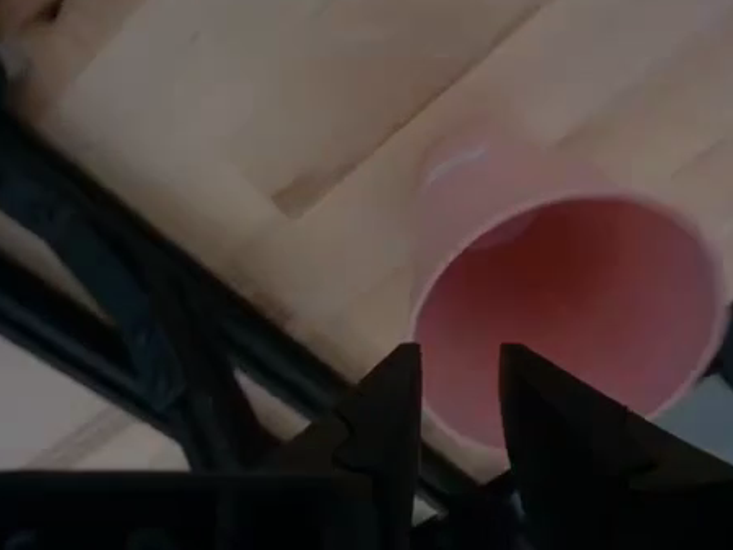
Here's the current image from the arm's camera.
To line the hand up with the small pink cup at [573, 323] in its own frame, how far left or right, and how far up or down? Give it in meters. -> Right 0.044 m, down 0.020 m.
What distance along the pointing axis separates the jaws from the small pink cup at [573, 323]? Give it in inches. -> Roughly 2.6 in.
